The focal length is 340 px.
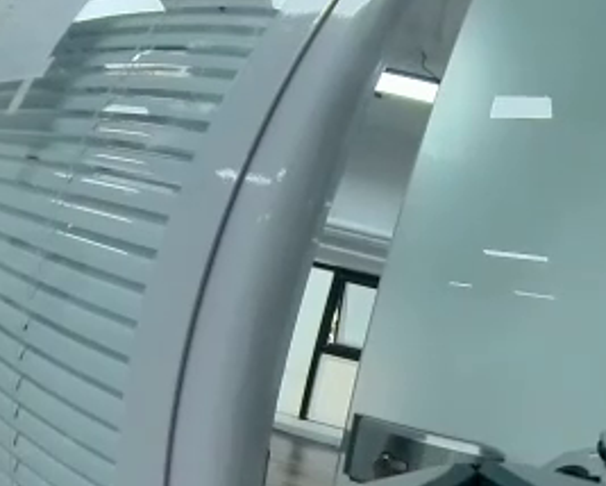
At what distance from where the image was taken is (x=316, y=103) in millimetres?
179

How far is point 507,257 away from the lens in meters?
0.328

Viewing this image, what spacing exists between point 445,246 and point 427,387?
0.160 metres

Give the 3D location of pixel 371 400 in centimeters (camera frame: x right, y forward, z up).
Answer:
(6.4, 35.0, -17.1)

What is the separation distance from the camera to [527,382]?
11.29 inches

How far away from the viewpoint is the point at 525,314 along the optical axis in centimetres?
30.4

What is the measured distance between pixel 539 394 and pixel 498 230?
7.60 inches

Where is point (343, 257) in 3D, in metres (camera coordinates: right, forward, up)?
(0.397, 3.502, -0.145)

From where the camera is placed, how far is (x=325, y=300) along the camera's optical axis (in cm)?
354.1

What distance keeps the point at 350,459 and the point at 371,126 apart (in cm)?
361.2

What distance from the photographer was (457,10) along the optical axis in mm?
1998

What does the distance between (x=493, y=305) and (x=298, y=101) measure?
284 mm

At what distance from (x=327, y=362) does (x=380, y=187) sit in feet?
5.974

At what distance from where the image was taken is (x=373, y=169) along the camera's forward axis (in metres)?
3.473

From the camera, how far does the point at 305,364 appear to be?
3.430m

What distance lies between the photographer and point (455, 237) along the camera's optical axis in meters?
0.363

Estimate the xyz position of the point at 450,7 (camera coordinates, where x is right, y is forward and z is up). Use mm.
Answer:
(846, 2015, 1655)

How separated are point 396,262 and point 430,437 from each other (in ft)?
0.651
